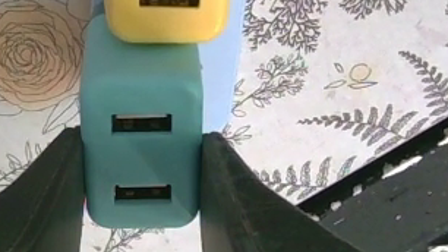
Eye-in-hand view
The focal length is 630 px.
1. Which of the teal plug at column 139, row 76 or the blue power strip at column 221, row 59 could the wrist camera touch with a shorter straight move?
The teal plug
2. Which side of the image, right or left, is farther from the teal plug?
Right
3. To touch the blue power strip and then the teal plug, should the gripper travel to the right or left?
Left
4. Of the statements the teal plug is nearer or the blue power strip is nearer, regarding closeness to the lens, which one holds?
The teal plug is nearer
